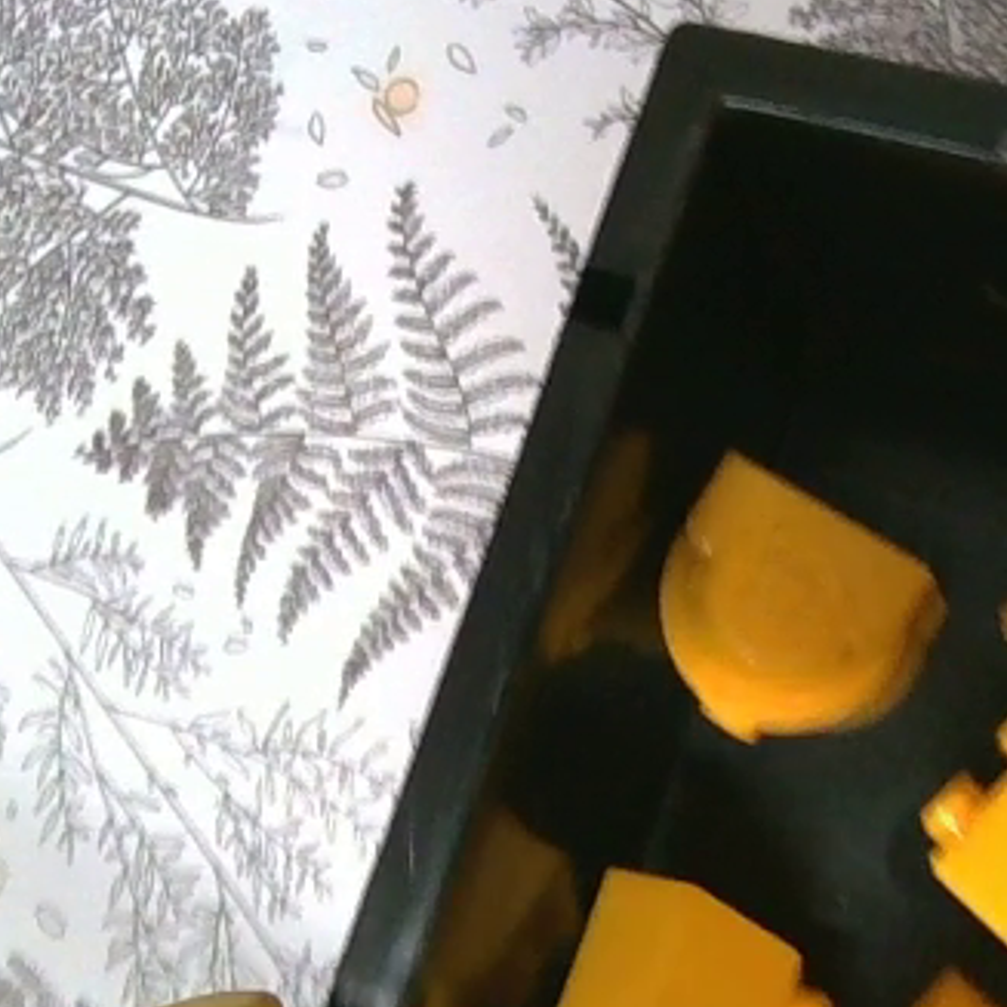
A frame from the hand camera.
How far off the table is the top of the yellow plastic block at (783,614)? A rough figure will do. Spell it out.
Fifty-one millimetres.
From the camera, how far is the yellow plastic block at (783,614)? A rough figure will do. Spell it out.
One hundred fifty-seven millimetres.
